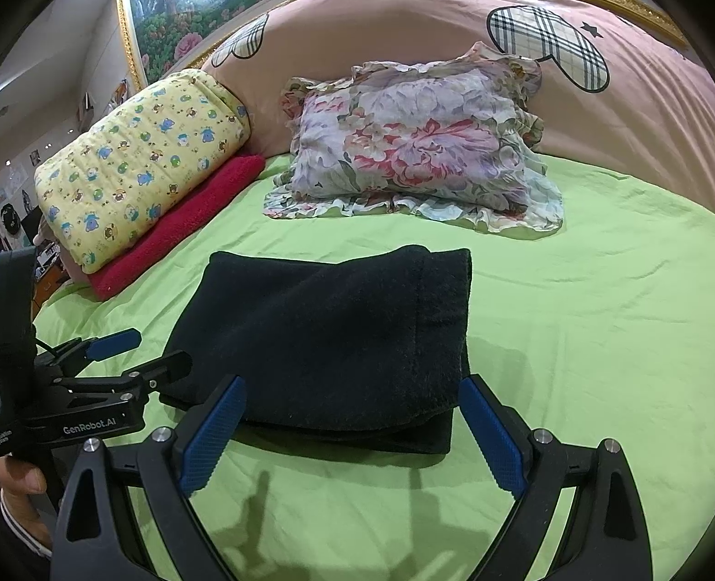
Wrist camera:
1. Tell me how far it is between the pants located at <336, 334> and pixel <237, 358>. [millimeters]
approx 75mm
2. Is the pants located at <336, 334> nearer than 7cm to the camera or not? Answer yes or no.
No
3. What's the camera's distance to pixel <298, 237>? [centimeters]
Its depth is about 36.5cm.
